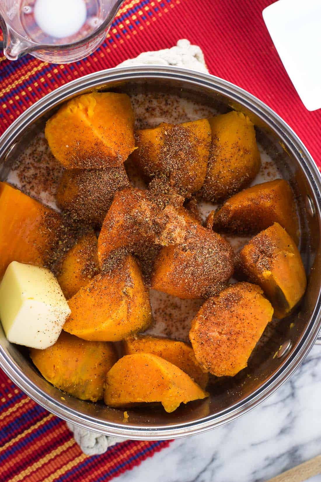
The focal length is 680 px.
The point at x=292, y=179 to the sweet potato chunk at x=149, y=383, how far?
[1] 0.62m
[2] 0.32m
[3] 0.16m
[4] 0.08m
[3] 0.16m
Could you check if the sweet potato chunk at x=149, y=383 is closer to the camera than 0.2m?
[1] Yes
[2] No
[2] No
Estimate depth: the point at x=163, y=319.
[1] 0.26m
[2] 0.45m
[2] 0.45m
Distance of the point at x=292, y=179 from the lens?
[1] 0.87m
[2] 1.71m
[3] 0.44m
[3] 0.44m
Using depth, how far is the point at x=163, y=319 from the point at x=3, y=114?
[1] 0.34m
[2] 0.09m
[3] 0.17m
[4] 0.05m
[3] 0.17m
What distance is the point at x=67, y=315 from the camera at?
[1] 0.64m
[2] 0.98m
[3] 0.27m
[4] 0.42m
[4] 0.42m
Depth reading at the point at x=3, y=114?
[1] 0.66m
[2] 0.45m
[2] 0.45m
